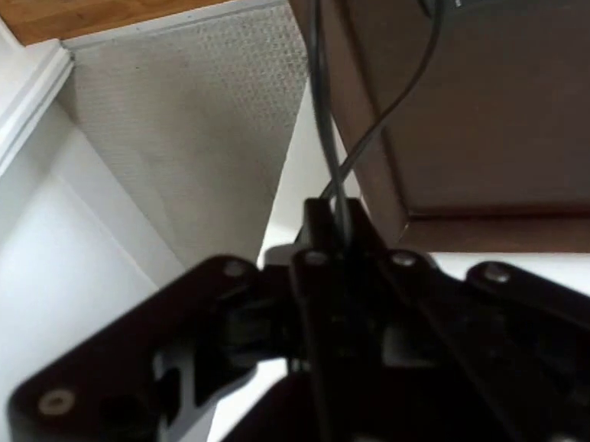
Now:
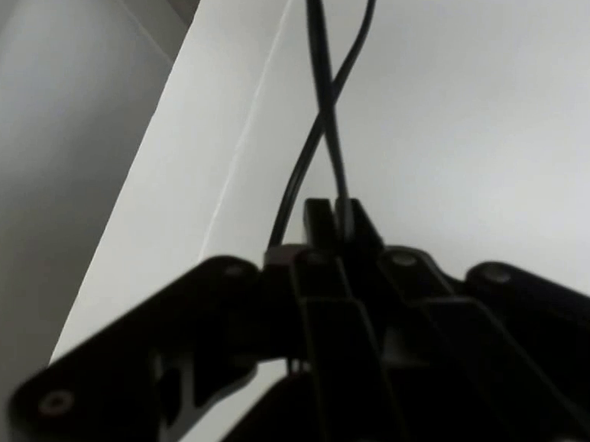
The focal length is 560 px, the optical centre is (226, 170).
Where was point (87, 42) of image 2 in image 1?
[66, 276]
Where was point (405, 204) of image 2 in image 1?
out of view
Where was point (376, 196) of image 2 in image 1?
out of view
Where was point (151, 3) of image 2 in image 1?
[130, 228]
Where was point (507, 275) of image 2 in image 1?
on the gripper
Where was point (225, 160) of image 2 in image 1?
out of view
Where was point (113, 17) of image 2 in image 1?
[93, 248]
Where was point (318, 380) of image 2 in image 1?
on the gripper
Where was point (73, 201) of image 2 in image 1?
out of view
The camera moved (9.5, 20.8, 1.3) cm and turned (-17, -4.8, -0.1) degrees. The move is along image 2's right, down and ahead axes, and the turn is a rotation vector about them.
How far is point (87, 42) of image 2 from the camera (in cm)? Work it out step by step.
In image 1: (66, 276)
Lens distortion: small
With the camera's turn undone = (66, 276) rotated by (17, 4.8, 0.1) degrees = (117, 108)
Disparity in y = 108 − 42 = 66 px
Pixels from centre = 108 − 170 = -62 px
Depth = (focal length × move down − pixels from centre × move ahead) ÷ disparity = (560 × 20.8 − (-62) × 1.3) ÷ 66 = (11648 − (-80.6)) ÷ 66 = 11728.6 ÷ 66 = 177.7 cm
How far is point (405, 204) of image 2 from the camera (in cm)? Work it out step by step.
In image 1: out of view, so can't triangulate
Estimated depth ≈ 44.4 cm
